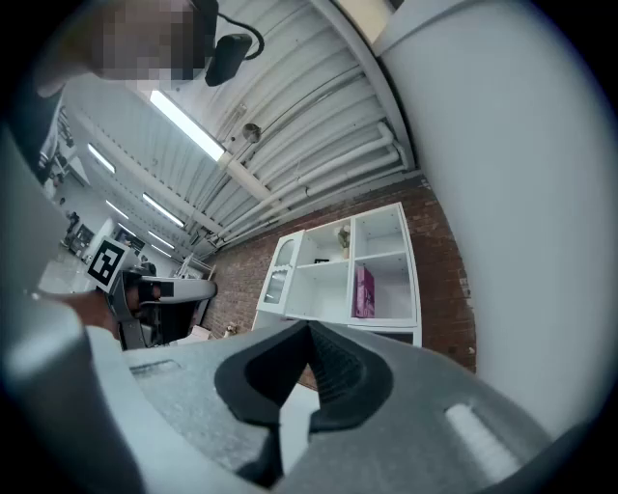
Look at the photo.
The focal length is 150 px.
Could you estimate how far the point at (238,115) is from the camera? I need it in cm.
119.8 centimetres
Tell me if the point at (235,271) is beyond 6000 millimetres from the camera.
Nope
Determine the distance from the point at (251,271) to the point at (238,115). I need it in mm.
2120 millimetres
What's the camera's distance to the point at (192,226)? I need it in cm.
366.0 centimetres
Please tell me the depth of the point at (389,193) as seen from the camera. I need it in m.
1.251 metres
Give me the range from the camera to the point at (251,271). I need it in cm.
220.7 centimetres
